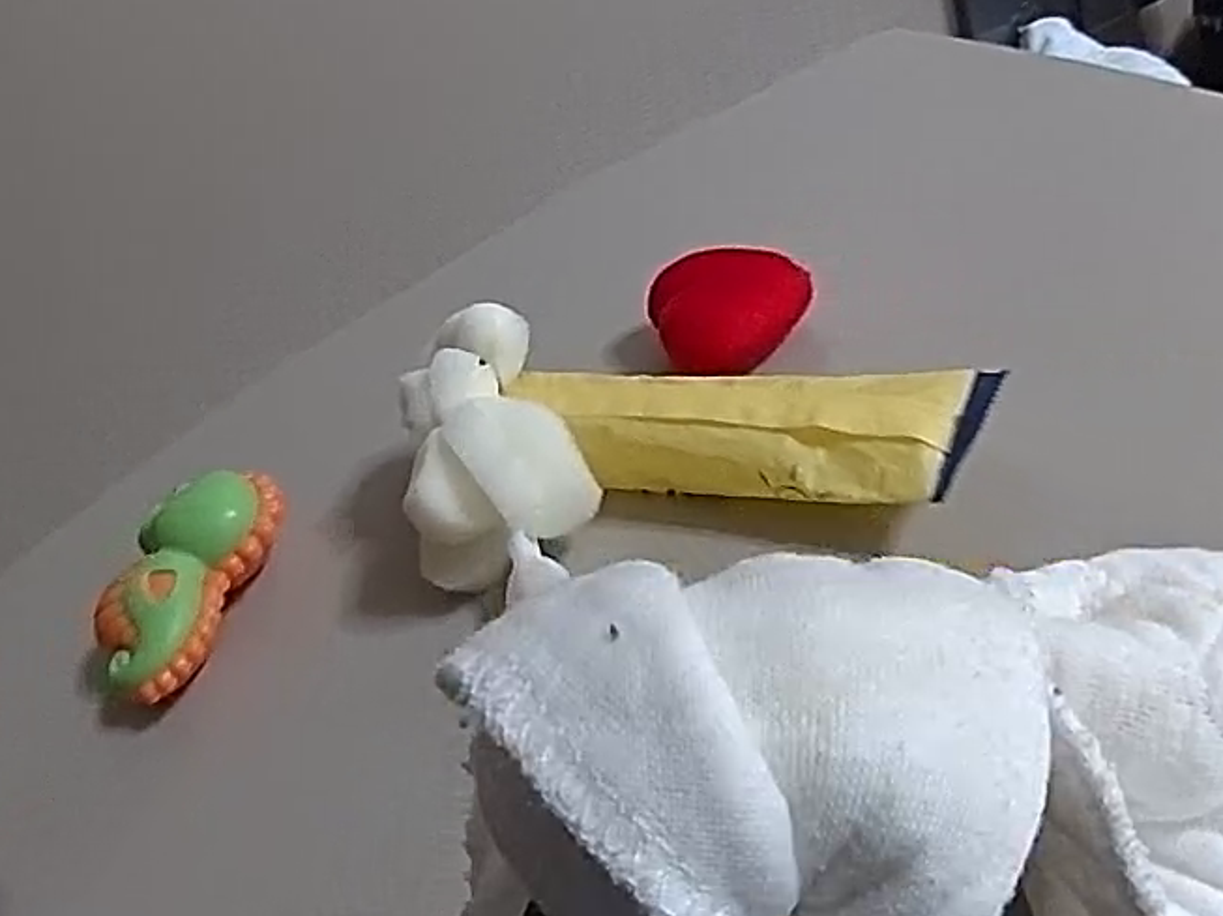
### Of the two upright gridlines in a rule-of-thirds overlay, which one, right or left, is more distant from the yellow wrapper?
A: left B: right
A: left

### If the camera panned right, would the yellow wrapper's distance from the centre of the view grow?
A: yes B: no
B: no

